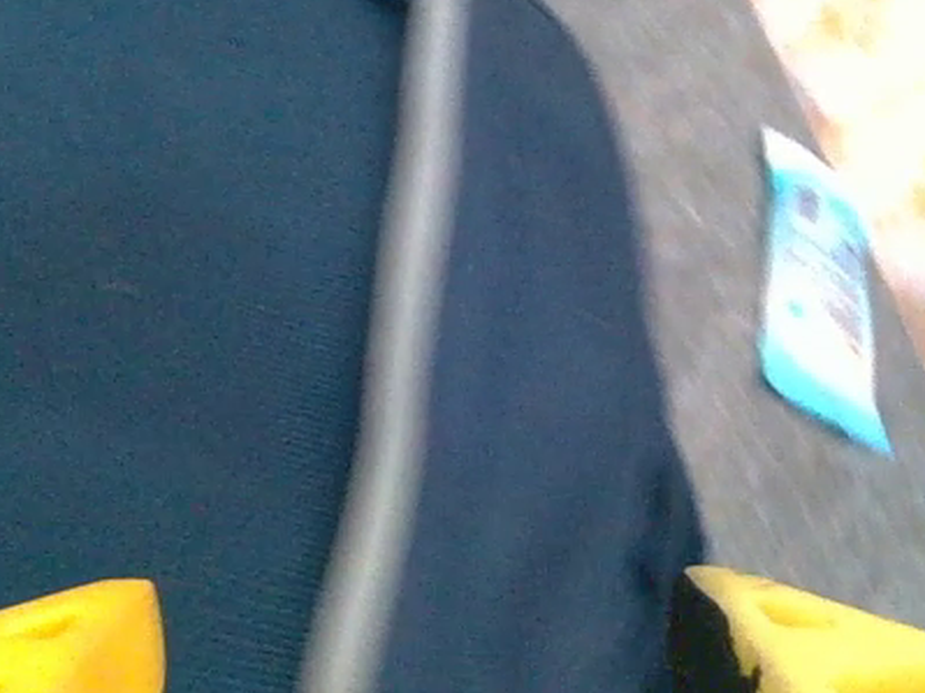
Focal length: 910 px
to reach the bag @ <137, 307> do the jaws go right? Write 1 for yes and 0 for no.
0

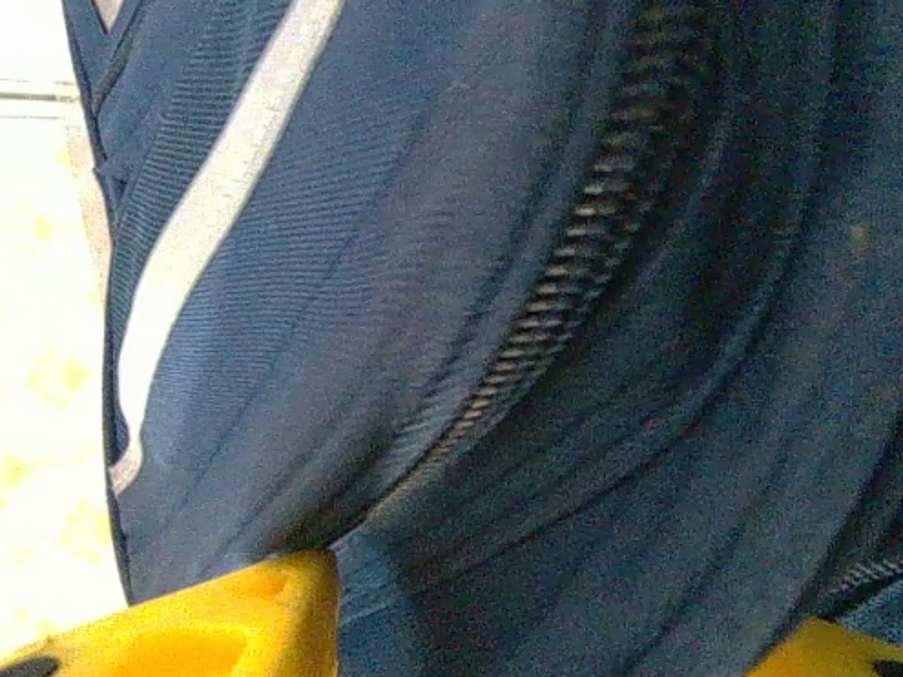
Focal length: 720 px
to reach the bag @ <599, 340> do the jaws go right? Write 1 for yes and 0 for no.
1

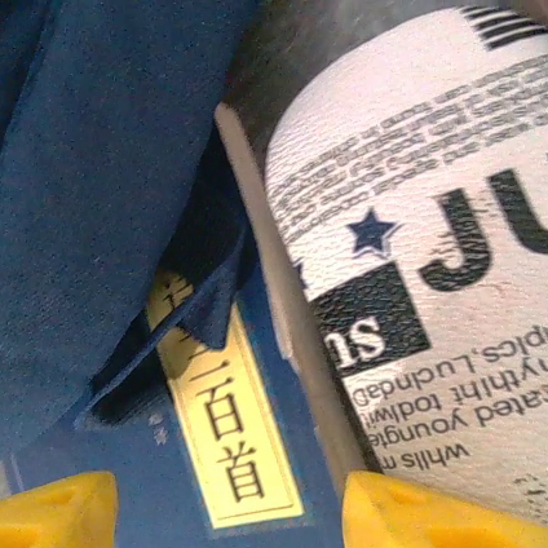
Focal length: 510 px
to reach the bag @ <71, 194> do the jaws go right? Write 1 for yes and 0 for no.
0

